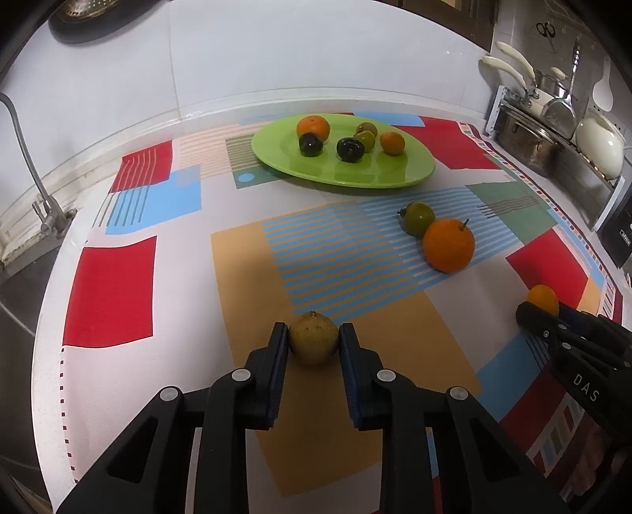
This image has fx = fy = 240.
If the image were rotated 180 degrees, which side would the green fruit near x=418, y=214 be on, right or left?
left
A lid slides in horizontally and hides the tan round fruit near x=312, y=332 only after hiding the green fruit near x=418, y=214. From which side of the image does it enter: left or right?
right
